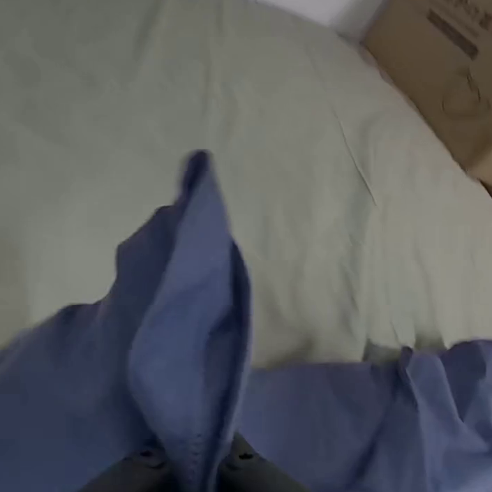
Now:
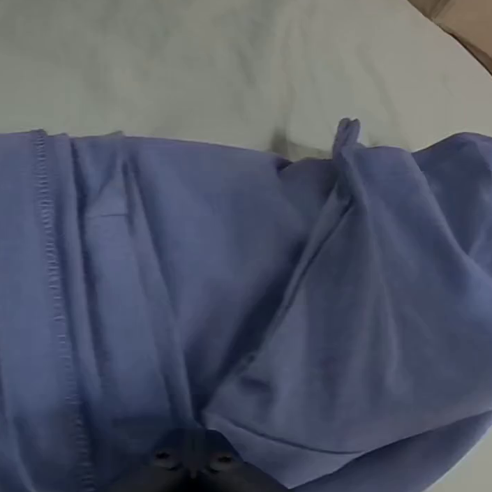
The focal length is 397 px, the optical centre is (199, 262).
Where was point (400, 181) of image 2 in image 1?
[431, 388]
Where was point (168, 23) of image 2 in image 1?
[302, 246]
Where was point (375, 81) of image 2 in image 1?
[422, 277]
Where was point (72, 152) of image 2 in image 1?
[278, 372]
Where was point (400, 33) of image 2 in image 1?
[442, 209]
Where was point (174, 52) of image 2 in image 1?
[309, 277]
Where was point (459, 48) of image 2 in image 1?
[487, 202]
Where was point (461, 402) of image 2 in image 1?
out of view
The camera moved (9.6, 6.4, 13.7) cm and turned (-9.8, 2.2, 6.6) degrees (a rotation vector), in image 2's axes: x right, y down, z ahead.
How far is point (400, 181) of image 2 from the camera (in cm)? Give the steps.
Same point in image 1: (431, 388)
Lens distortion: too large to triangulate
Estimated depth ≈ 14.9 cm
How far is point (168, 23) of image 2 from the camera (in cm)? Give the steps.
Same point in image 1: (302, 246)
Lens distortion: too large to triangulate
Estimated depth ≈ 22.1 cm
